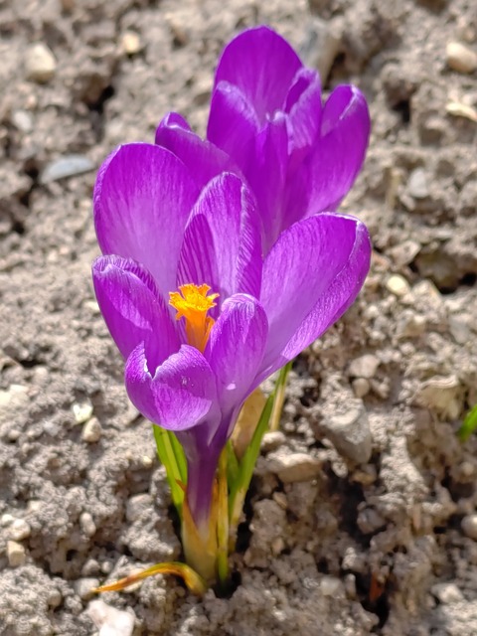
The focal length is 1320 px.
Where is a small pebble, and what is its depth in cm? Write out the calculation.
Pixel: (351, 432)
Endpoints: (349, 400), (359, 463)
Span in the image = √((359 - 349)² + (463 - 400)²) = 64 px
Real span ≈ 1.5 cm
Depth = focal length · real span / span in the image = 1320 · 1.5 / 64 = 30.9 cm
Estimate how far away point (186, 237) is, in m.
0.26
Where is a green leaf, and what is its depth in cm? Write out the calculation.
Pixel: (247, 466)
Endpoints: (231, 536), (272, 394)
Span in the image = √((272 - 231)² + (536 - 394)²) = 148 px
Real span ≈ 3.2 cm
Depth = focal length · real span / span in the image = 1320 · 3.2 / 148 = 28.5 cm
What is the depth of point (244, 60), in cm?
28.7
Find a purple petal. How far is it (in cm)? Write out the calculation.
Pixel: (312, 280)
Endpoints: (264, 374), (346, 217)
Span in the image = √((346 - 264)² + (374 - 217)²) = 177 px
Real span ≈ 3.3 cm
Depth = focal length · real span / span in the image = 1320 · 3.3 / 177 = 24.6 cm
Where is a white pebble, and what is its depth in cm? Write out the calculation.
Pixel: (40, 63)
Endpoints: (37, 44), (43, 82)
Span in the image = √((43 - 37)² + (82 - 44)²) = 38 px
Real span ≈ 1.2 cm
Depth = focal length · real span / span in the image = 1320 · 1.2 / 38 = 41.7 cm
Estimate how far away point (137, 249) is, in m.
0.26
